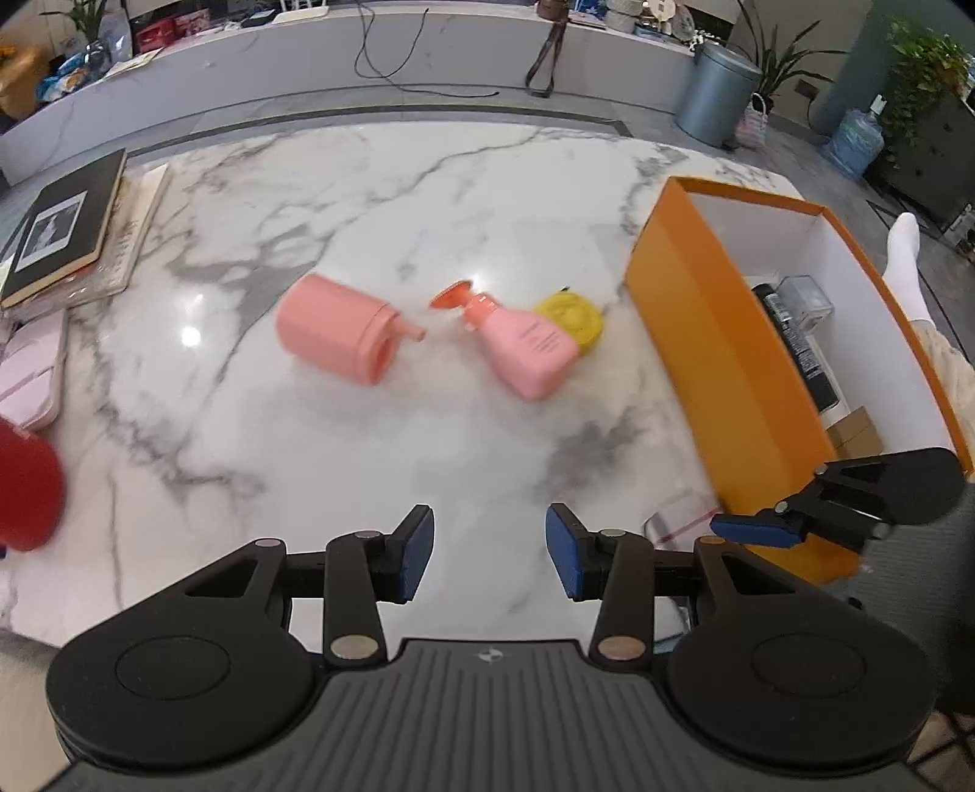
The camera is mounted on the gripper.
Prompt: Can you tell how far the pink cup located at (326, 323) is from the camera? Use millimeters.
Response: 268 mm

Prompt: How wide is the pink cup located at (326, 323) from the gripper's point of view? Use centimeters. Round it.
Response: 5 cm

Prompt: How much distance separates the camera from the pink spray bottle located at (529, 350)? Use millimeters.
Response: 286 mm

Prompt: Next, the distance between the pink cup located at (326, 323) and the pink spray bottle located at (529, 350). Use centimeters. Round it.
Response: 13 cm

